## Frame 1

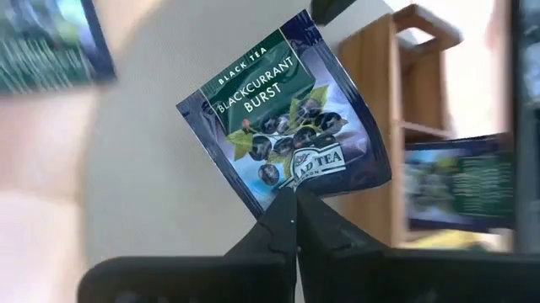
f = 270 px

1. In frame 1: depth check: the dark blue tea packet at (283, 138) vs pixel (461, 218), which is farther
pixel (461, 218)
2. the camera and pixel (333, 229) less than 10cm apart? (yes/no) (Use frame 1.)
Yes.
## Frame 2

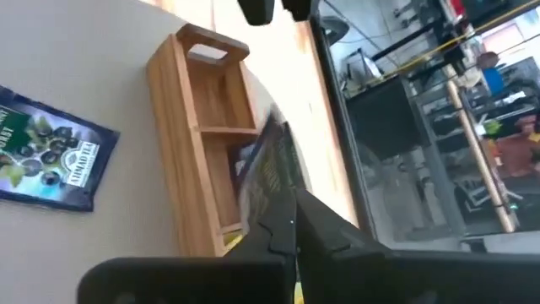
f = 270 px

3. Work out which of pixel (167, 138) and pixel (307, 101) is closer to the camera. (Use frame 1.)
pixel (307, 101)
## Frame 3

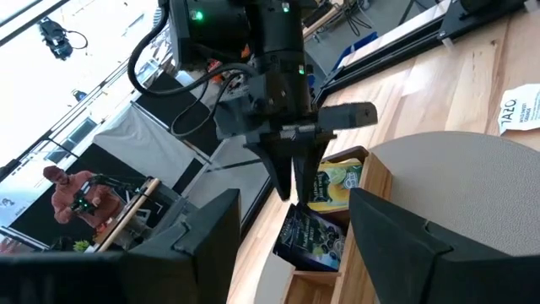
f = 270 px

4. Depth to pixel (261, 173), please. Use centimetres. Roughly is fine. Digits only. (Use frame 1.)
11
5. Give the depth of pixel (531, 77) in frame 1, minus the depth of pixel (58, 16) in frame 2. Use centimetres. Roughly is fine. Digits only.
22
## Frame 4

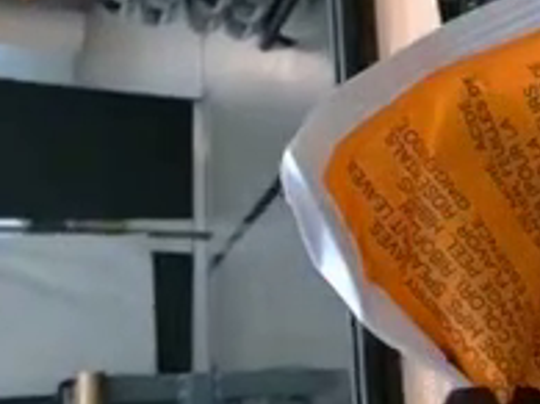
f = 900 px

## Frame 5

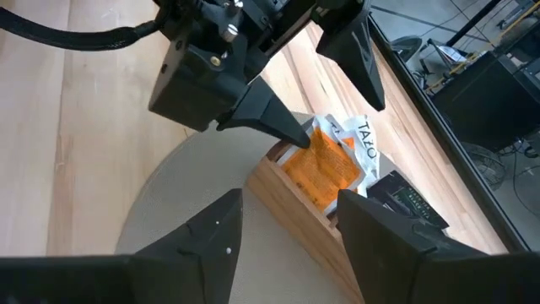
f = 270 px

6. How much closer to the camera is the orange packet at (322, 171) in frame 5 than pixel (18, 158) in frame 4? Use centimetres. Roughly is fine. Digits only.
453
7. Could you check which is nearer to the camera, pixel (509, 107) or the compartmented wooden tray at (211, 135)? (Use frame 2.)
compartmented wooden tray at (211, 135)
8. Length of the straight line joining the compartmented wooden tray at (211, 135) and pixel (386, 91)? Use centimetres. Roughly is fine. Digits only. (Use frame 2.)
222
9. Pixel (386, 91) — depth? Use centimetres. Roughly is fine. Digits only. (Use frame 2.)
215
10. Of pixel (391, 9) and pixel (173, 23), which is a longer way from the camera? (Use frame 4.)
pixel (173, 23)
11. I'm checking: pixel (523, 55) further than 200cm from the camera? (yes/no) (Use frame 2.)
Yes.
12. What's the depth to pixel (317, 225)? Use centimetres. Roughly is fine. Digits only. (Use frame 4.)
11
